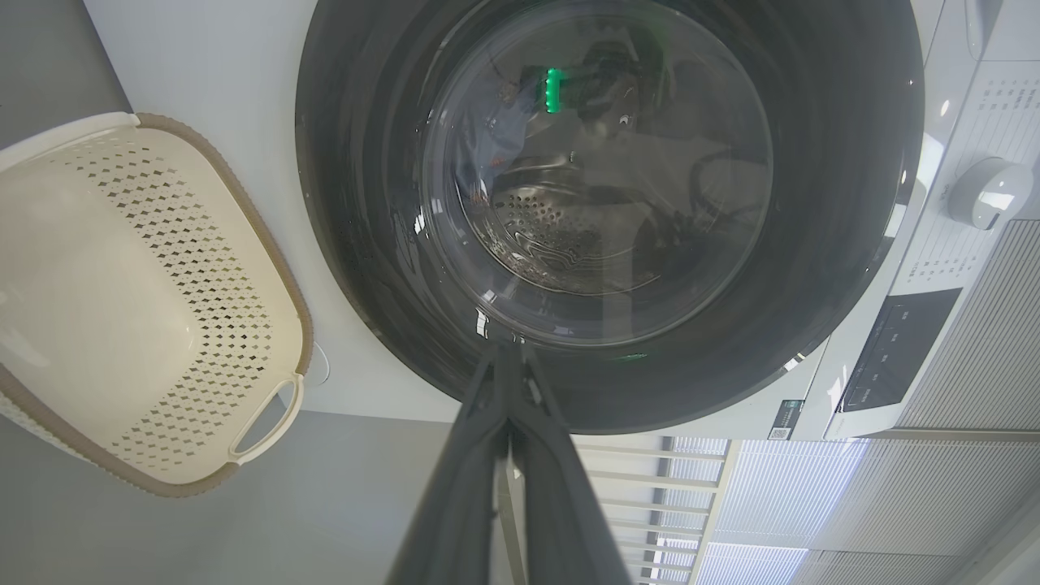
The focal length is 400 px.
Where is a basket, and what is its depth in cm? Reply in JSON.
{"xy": [162, 236], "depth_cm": 38.6}
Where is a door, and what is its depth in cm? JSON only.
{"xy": [366, 244], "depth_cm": 34.2}
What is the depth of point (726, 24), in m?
0.261
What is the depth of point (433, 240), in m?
0.378
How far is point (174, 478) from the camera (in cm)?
32.4
